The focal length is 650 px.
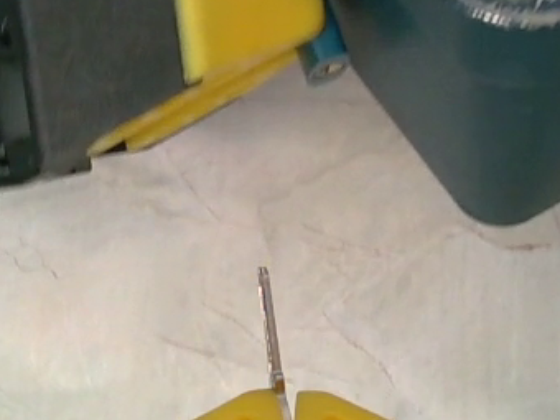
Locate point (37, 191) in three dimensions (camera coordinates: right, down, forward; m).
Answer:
(-0.116, -0.009, 0.309)

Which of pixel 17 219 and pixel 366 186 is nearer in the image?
pixel 366 186

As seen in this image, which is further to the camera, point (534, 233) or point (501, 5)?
point (534, 233)

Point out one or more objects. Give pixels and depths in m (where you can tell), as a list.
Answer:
- marble-patterned table [550,331]: 0.181 m
- key [270,326]

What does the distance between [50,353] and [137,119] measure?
18.0 cm

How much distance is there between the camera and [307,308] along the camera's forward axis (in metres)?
0.221

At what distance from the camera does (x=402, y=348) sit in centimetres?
20.1

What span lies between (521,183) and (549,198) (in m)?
0.022

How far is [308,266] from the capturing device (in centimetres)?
22.5

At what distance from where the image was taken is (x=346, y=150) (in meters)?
0.230

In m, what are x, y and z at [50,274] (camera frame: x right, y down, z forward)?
(-0.102, 0.028, 0.289)

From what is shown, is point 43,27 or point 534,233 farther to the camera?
point 534,233

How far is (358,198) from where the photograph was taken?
0.730 feet

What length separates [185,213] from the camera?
0.259m

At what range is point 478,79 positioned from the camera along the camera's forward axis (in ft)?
0.372

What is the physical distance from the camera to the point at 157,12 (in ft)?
0.415

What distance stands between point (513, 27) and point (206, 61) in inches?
2.31

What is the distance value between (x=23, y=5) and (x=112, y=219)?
0.161 m
